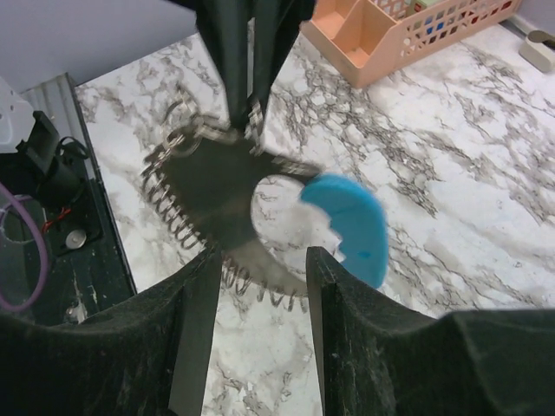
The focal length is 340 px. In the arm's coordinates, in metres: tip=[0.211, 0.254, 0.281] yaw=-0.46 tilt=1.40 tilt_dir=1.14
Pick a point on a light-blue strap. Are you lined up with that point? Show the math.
Light-blue strap: pixel (355, 211)
Where the gripper would land if lowered straight down: (299, 343)
Offset right in the picture ~ 0.041 m
Offset up in the picture ~ 0.016 m
Picture right, in the arm's axes = (cos(yaw), sin(yaw)) = (cos(-0.46), sin(-0.46)) = (0.896, -0.444)
Picture up, in the arm's axes = (-sin(yaw), cos(yaw)) = (0.444, 0.896)
Move = offset right * picture right + offset up * picture up = 0.041 * (0.896, -0.444) + 0.016 * (0.444, 0.896) = (0.044, -0.004) m
Target = tip + move = (0.211, 0.254) + (0.044, -0.004) = (0.255, 0.250) m
Distance to move = sqrt(0.044**2 + (-0.004)**2) = 0.044 m
Lined up (within 0.02 m)? 0.044 >= 0.02, so no
